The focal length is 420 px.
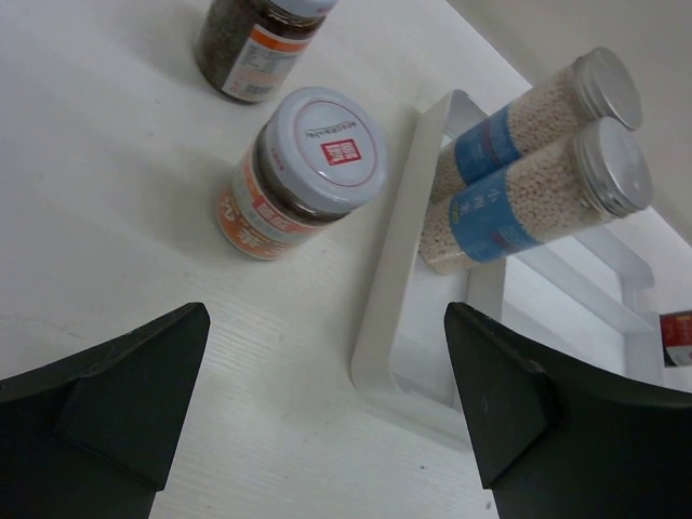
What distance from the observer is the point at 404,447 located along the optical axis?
0.285 meters

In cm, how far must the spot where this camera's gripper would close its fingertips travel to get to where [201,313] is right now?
4.2

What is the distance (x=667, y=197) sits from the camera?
66.2cm

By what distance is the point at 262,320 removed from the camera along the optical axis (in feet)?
0.835

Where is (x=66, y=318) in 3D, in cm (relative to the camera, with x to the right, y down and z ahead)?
(-13.1, 2.5, 20.1)

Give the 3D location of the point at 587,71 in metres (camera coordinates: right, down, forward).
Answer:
(0.150, -0.116, 0.250)

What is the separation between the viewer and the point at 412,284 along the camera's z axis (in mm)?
327

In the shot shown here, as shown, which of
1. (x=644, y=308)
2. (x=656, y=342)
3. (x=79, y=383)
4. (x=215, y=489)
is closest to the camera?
(x=79, y=383)

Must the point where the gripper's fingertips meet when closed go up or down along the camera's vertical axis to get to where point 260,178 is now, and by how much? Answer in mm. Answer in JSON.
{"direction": "up", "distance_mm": 58}

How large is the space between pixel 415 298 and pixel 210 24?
230 millimetres

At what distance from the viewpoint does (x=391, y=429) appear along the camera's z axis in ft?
0.928

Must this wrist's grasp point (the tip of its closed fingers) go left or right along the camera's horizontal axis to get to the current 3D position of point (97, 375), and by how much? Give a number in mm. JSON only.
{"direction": "left", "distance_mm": 44}

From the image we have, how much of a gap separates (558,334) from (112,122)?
415mm

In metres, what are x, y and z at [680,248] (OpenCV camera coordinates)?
(0.551, -0.028, 0.670)

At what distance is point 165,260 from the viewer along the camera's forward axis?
23.4cm

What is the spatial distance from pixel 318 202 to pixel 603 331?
422 mm

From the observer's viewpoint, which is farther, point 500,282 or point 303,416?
point 500,282

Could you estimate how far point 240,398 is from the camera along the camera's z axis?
235mm

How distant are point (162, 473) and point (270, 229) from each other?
0.132m

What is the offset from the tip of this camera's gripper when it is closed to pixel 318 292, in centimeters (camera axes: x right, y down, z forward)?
(-0.8, 0.1, 13.2)

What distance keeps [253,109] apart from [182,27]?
0.070 meters

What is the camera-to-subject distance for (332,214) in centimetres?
20.3

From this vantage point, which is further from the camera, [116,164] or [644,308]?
[644,308]

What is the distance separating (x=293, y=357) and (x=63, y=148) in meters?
0.172

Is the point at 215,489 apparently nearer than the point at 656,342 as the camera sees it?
Yes

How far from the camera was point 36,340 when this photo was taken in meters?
0.193

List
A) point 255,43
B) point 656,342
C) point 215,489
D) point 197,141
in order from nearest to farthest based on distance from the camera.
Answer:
point 215,489, point 255,43, point 197,141, point 656,342
